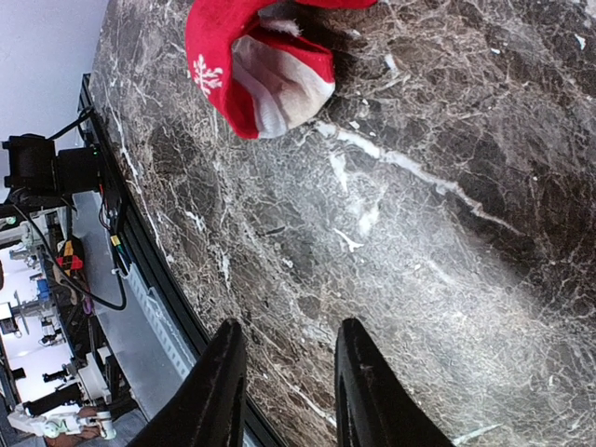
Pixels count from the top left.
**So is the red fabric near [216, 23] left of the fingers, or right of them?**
left

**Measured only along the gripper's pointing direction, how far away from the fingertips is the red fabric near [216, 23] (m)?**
approx. 0.088 m

